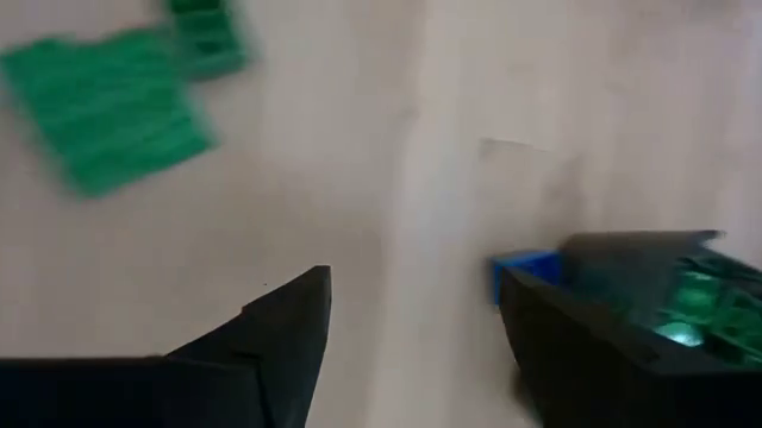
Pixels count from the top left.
fingertips to the small blue brick at pixel (x=547, y=266):
14.7 centimetres
